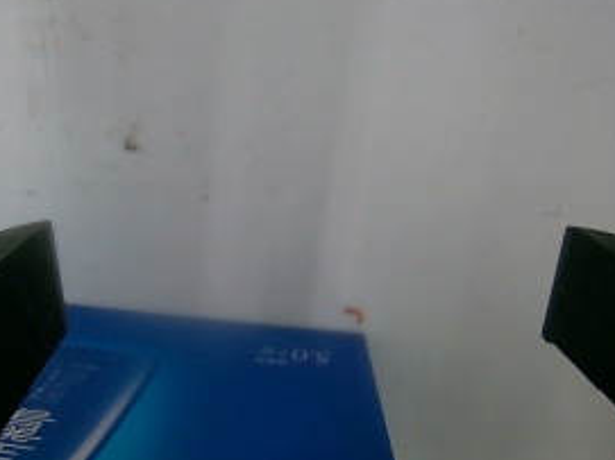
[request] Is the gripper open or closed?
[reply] The gripper is open, with its two fingers far apart.
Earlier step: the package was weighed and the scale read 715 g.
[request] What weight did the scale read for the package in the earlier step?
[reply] The scale read 715 g.
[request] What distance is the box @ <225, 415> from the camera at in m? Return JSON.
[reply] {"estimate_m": 0.179}
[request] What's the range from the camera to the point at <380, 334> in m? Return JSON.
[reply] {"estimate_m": 0.254}
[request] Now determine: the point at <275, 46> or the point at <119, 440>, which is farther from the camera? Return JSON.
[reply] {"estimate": "point at <275, 46>"}
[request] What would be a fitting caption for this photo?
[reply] A blue printed box on a scuffed white surface, seen between two dark gripper fingers.
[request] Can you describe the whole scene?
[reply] A pale, scuffed surface with a few dark specks and a small orange-red mark fills most of the view. A blue item with white printing, which looks like a box, sits at the lower left. Dark gripper fingers show at the left and right edges.
